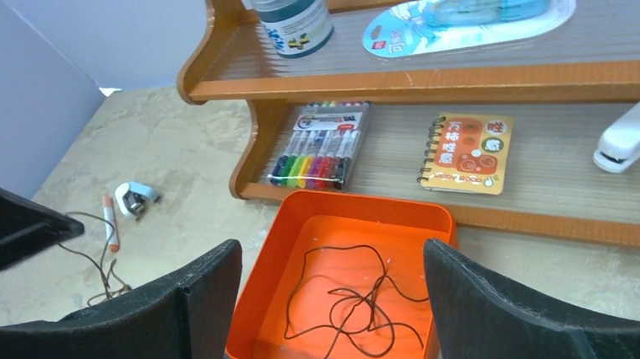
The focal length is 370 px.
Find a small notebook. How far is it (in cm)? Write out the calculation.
Pixel: (469, 143)
Edge pixels: (427, 150), (507, 155)
Apparent span = √((507 - 427)² + (155 - 150)²) = 80 px
True span ≈ 8.2 cm
Depth = focal length · true span / apparent span = 370 · 8.2 / 80 = 37.9 cm
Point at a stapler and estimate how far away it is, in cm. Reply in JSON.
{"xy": [632, 135], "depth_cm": 31.2}
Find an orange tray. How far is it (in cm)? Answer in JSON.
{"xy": [322, 218], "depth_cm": 44.3}
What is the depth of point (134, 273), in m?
0.506
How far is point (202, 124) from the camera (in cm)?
63.9
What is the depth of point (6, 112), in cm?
70.0
